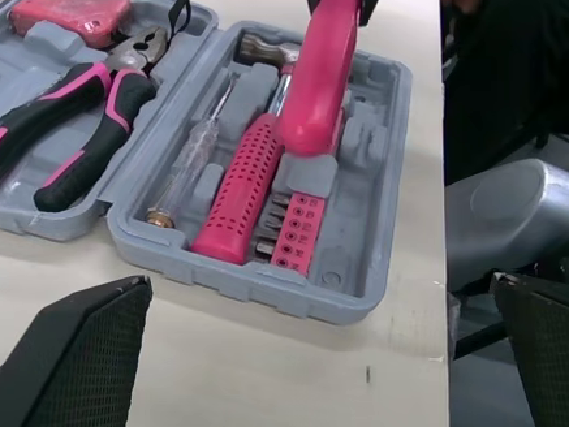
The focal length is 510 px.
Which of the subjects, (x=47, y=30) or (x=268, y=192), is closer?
(x=268, y=192)

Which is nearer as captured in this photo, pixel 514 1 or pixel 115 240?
pixel 115 240

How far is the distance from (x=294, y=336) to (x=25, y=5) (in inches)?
9.99

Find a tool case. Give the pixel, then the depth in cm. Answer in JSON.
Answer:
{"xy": [392, 185], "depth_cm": 25.5}

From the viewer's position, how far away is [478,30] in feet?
2.834

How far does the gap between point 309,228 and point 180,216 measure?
0.058 meters

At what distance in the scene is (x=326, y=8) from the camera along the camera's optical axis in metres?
0.205

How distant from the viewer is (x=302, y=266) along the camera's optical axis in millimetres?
212

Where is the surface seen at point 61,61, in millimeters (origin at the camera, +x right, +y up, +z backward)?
(-126, 85, -293)

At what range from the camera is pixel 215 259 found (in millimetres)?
213

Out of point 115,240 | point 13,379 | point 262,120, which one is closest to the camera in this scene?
point 13,379

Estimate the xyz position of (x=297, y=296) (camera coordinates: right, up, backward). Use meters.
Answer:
(0.005, -0.033, -0.200)

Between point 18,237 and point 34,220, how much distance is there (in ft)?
0.066

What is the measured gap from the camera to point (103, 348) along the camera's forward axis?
2.97 inches

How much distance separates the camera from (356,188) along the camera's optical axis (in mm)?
263

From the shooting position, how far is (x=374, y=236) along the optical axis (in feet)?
0.755

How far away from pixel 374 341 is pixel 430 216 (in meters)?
0.090

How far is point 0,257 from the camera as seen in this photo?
0.213 m
